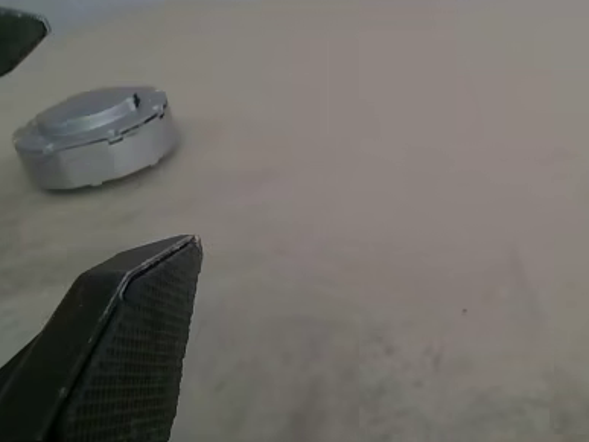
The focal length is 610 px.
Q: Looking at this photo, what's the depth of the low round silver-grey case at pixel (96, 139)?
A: 316 mm
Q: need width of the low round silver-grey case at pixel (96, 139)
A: 82 mm
